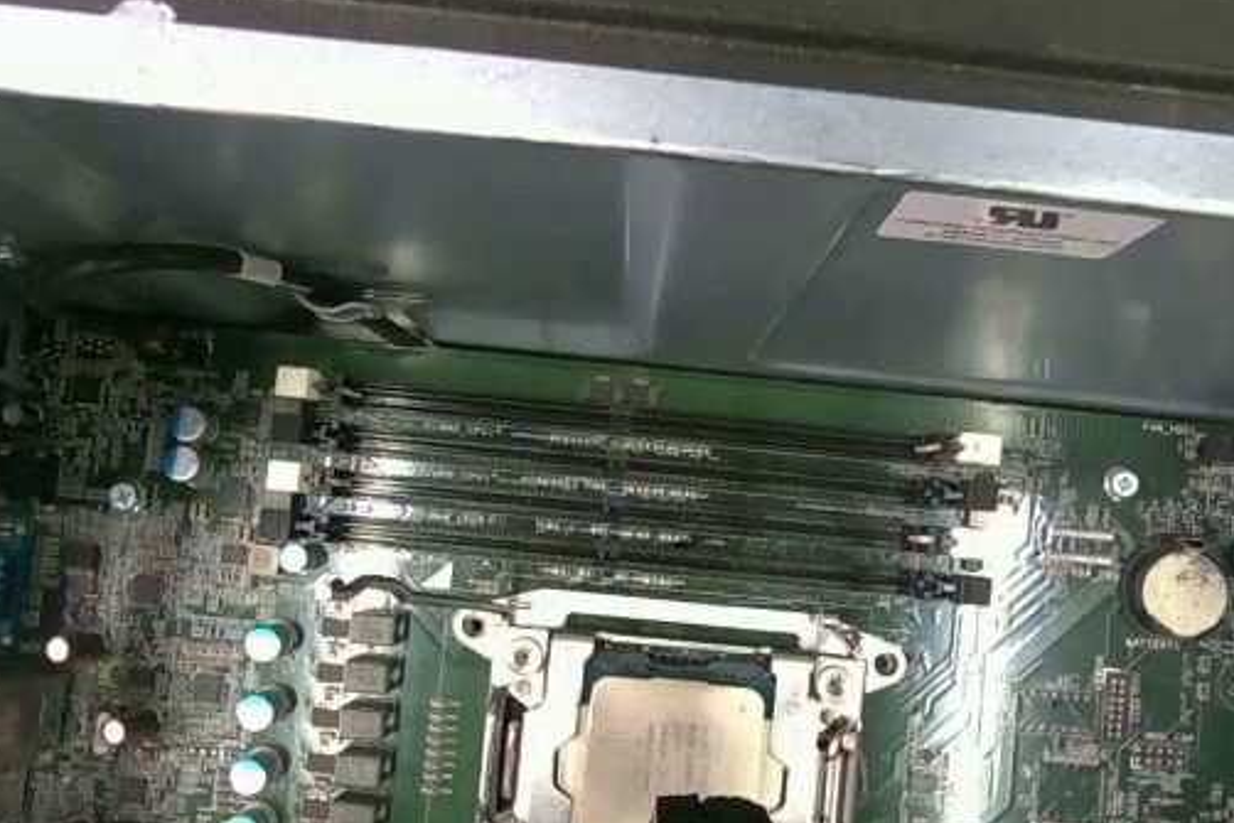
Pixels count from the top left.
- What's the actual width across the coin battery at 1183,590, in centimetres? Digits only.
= 2.3
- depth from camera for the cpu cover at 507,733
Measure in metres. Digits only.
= 0.216
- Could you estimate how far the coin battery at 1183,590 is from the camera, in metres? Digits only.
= 0.220
